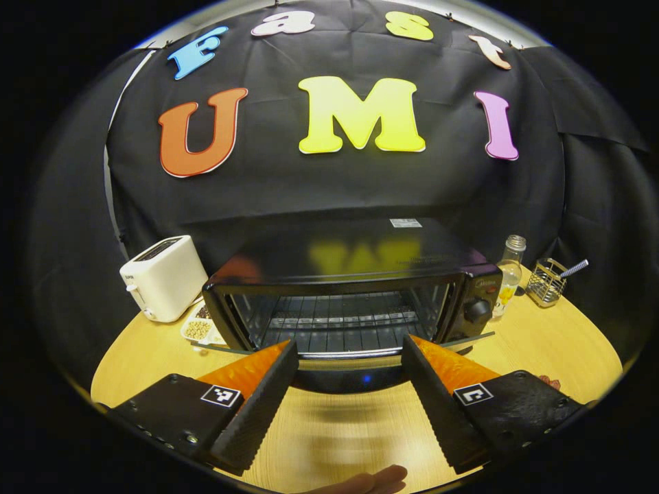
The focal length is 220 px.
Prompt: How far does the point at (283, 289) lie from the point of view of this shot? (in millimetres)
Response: About 185 millimetres.

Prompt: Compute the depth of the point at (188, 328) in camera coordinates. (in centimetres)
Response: Close to 33.7 centimetres.

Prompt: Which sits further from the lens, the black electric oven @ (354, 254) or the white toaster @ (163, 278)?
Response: The white toaster is farther.

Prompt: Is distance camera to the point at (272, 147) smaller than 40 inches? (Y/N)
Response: Y

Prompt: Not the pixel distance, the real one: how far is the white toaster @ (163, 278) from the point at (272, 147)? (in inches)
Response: About 16.5 inches, straight-line.

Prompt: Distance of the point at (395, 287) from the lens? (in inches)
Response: It's 7.0 inches away.

